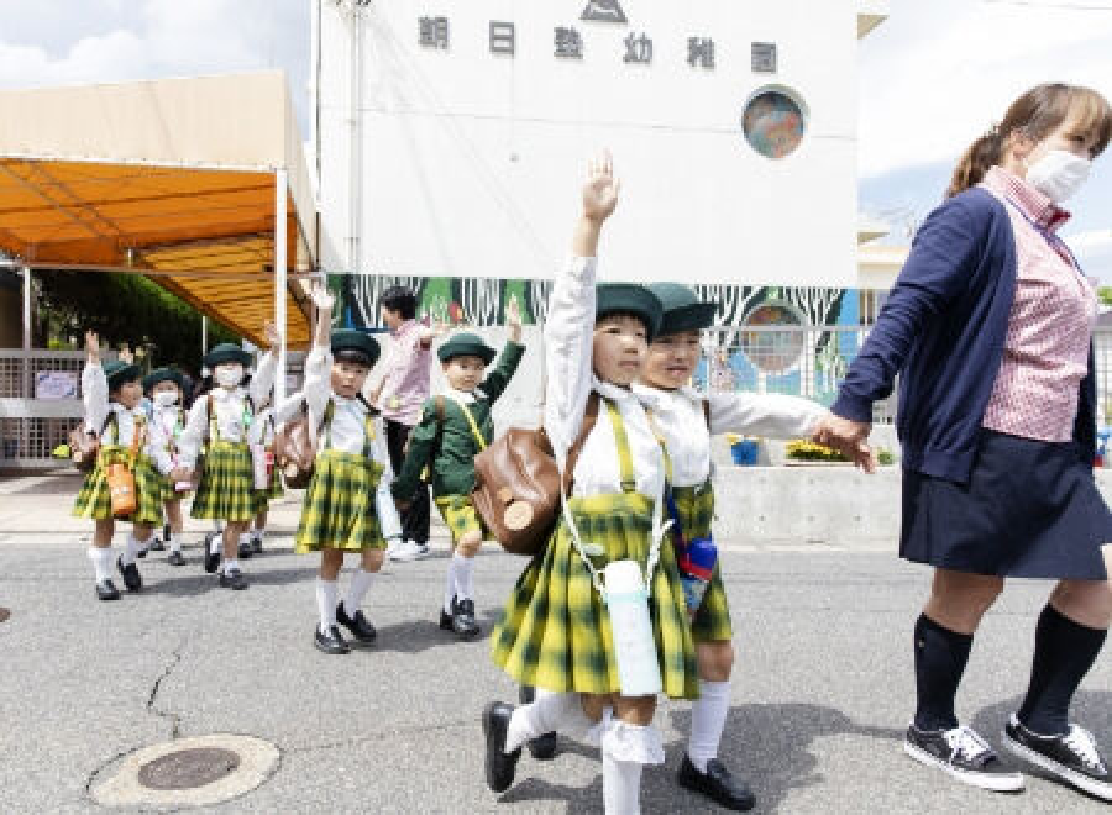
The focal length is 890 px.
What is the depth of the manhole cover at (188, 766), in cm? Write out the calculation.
Opposite edges: (136, 776), (240, 763)
Actual span ≈ 33.6 cm
Span in pixels = √((240 − 136)² + (776 − 763)²) = 105 px
Depth = focal length × actual span / span in pixels = 890 × 33.6 / 105 = 284.8 cm
